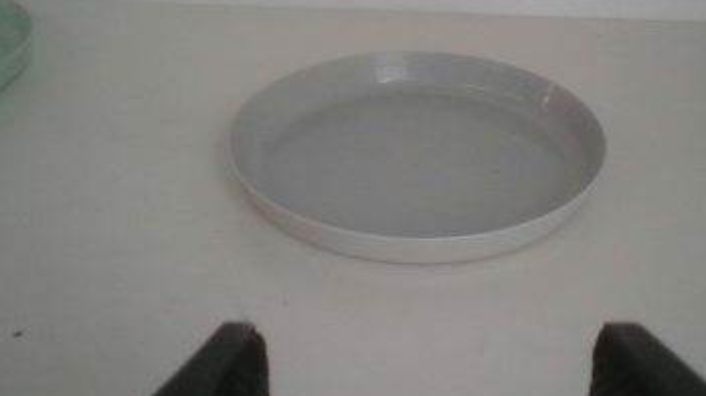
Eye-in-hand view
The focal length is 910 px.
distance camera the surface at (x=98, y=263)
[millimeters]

The distance from the camera to the surface at (x=98, y=263) is 397 mm.

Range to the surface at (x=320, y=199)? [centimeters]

Looking through the camera, the surface at (x=320, y=199) is about 43.5 cm away.

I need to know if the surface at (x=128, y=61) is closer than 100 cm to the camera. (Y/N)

Y

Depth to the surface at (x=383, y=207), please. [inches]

The surface at (x=383, y=207) appears at a camera distance of 16.9 in.

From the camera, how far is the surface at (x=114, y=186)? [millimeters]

The camera is separated from the surface at (x=114, y=186) by 449 mm.

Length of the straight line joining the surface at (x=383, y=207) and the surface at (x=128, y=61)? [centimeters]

The real-world distance between the surface at (x=383, y=207) and the surface at (x=128, y=61) is approximately 23.5 cm.

